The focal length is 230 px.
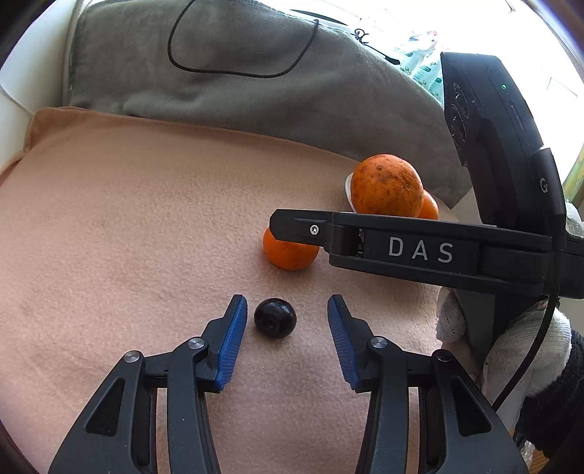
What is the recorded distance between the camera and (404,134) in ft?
0.974

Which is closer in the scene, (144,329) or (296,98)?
(144,329)

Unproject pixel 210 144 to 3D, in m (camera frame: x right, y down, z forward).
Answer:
(-0.092, -0.118, 0.239)

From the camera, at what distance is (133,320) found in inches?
3.90

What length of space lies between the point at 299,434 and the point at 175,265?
0.417ft

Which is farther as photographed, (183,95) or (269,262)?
(183,95)

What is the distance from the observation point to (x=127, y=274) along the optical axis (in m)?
0.115

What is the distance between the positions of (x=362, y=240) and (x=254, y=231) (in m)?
0.120

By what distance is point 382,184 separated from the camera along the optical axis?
0.166 m

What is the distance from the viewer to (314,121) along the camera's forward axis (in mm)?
262

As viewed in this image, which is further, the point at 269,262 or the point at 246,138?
the point at 246,138

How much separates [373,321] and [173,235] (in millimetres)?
165

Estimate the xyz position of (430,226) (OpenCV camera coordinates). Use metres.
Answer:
(0.041, -0.005, 0.056)

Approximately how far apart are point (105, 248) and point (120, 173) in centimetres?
8.8

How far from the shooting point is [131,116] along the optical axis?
0.210 m

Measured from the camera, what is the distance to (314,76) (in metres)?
0.216

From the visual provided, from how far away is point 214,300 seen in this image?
129 millimetres

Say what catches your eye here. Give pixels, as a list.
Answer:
- black cable (266, 76)
